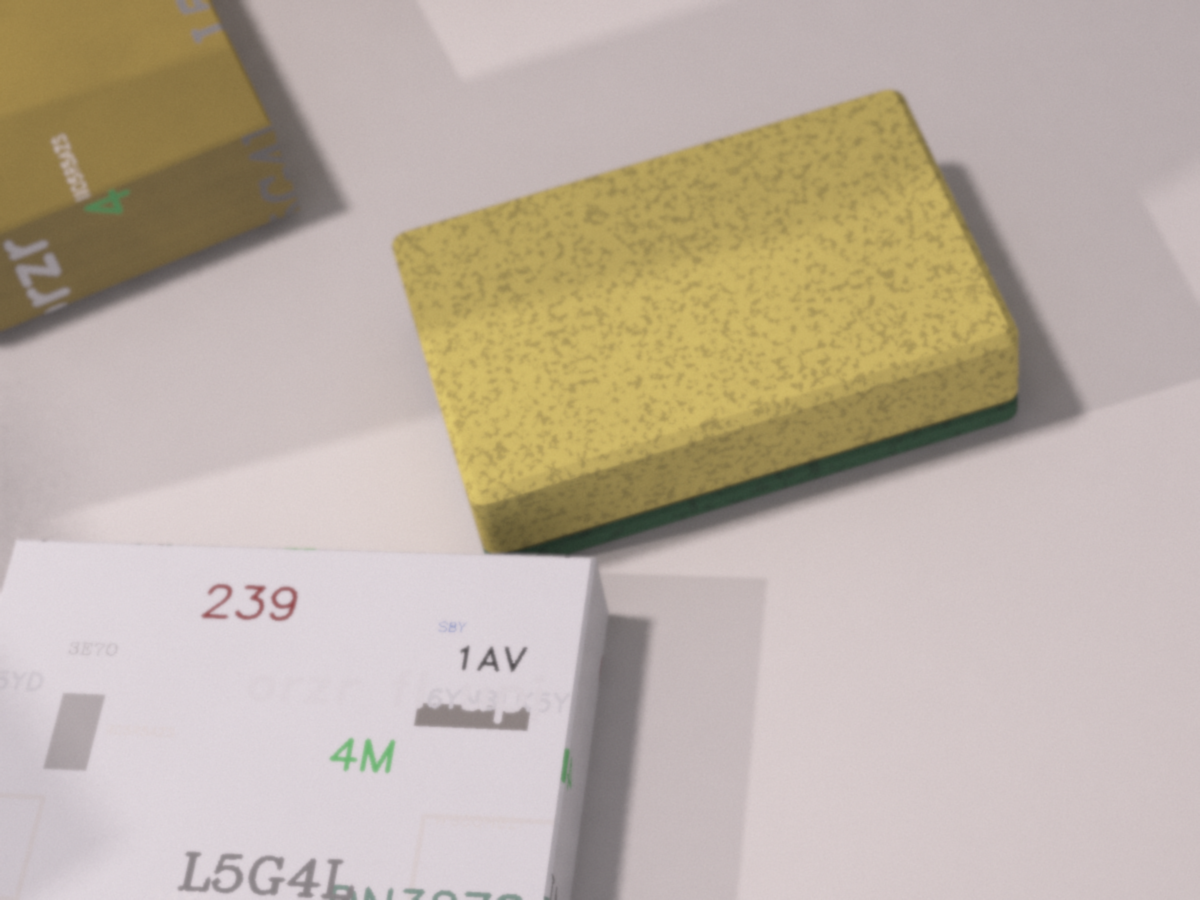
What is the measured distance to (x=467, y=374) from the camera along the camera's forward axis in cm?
50.4

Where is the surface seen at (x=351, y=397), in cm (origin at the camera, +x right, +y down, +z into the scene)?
(-5.1, -1.1, 53.9)

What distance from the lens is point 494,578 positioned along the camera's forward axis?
1.588ft

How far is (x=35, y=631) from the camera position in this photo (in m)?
0.490

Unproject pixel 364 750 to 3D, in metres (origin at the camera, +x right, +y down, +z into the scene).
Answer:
(-0.042, 0.054, 0.466)

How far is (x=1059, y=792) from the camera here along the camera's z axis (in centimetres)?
46.8

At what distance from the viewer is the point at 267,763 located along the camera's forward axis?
46.7 cm

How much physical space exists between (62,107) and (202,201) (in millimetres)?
36

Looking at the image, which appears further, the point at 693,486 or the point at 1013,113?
the point at 1013,113

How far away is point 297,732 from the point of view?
0.470m

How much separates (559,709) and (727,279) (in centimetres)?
9.6

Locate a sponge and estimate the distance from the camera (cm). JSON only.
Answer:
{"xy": [707, 328], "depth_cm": 50.4}

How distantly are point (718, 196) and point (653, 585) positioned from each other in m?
0.080

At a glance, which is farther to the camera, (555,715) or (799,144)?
(799,144)

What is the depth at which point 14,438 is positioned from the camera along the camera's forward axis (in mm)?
544

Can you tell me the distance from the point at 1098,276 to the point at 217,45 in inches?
7.60

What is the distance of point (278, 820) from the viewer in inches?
18.13
